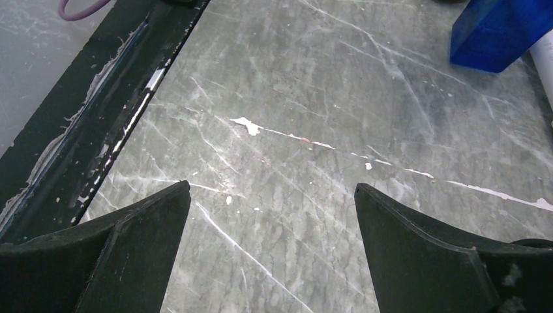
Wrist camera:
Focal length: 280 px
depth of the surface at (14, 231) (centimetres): 27.5
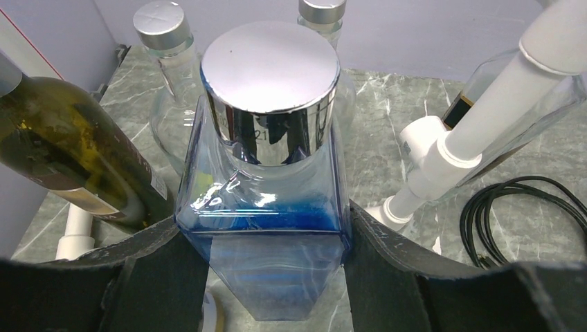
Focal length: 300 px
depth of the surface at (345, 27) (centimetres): 44.8
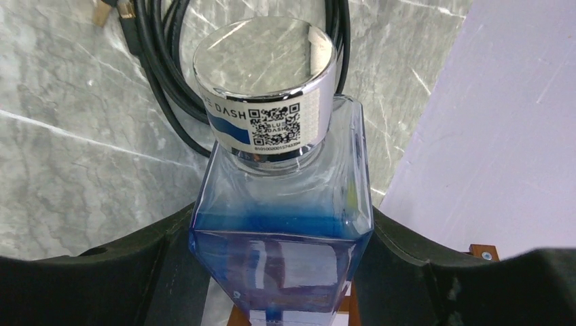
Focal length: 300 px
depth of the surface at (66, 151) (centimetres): 17.1
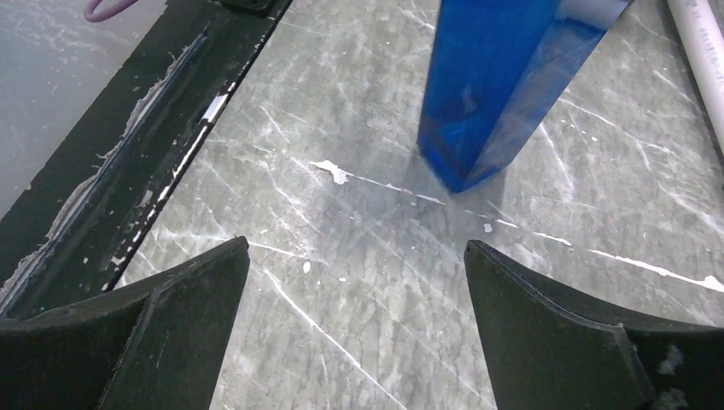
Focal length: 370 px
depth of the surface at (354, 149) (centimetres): 32.1
